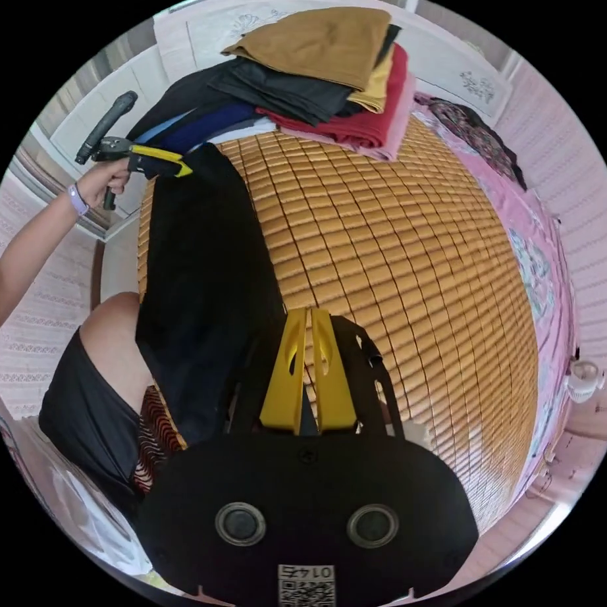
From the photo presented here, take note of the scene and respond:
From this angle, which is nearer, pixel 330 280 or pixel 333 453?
pixel 333 453

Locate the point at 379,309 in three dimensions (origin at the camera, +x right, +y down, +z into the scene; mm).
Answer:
(118, 9, 273)

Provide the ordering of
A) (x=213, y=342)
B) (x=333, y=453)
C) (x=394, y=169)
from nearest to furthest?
(x=333, y=453)
(x=213, y=342)
(x=394, y=169)

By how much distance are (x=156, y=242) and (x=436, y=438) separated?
65.4 cm

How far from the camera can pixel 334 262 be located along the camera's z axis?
27.9 cm

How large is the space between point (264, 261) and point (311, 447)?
25.4cm

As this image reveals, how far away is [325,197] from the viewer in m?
0.30

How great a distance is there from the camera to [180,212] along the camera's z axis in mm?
282

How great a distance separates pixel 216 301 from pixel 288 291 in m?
0.10

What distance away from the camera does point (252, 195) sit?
0.30 m

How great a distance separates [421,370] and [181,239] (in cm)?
46.6

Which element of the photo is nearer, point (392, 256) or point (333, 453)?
point (333, 453)

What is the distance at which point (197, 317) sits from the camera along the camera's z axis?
0.24m

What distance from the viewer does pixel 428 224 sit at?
303 millimetres

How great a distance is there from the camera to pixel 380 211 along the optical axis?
301 mm

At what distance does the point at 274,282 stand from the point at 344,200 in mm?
198

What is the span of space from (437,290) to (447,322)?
2.44 inches

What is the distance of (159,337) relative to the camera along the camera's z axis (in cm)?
23.2

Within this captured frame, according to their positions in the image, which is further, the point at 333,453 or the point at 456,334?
the point at 456,334

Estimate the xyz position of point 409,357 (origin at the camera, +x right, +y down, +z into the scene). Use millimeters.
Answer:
(171, 87, 263)

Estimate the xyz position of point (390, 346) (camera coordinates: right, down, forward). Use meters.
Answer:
(0.134, 0.066, 0.264)

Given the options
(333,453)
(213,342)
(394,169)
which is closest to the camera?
(333,453)

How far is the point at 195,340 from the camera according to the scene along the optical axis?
0.23 m
